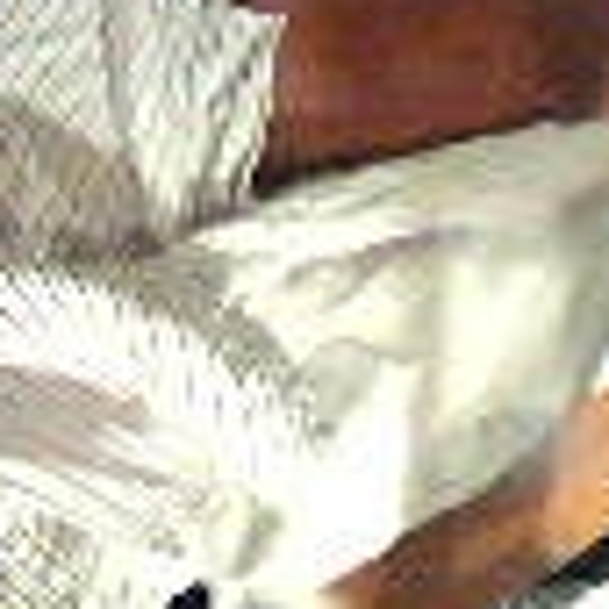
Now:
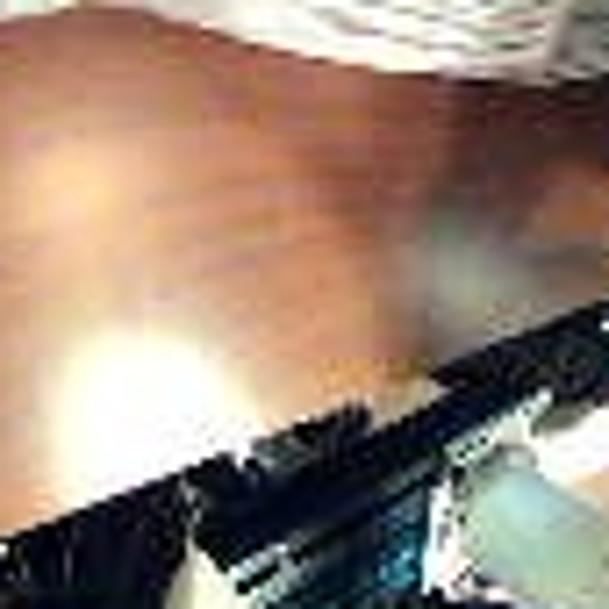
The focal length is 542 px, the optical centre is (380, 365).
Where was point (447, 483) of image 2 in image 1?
out of view
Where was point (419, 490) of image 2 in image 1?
out of view
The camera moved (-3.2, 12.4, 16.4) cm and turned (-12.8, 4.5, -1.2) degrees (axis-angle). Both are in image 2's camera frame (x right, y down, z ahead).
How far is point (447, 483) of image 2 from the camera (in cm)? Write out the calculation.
In image 1: out of view, so can't triangulate
Estimated depth ≈ 38.5 cm
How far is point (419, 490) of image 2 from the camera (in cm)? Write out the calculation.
In image 1: out of view, so can't triangulate
Estimated depth ≈ 37.7 cm
